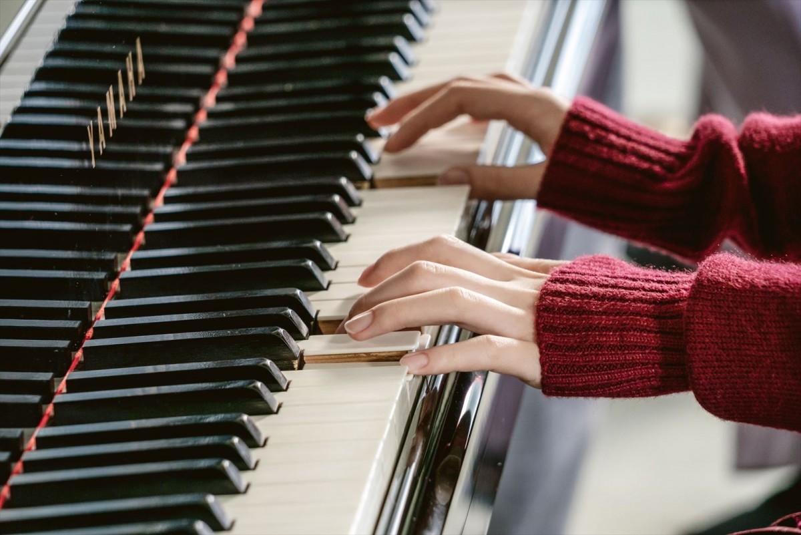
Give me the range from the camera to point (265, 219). About 67.6 centimeters.
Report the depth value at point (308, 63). 80.0 centimeters.
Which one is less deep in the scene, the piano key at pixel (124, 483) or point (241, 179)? The piano key at pixel (124, 483) is nearer the lens.
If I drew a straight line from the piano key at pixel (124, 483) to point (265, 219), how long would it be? ~17.7 centimeters
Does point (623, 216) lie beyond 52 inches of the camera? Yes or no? No.
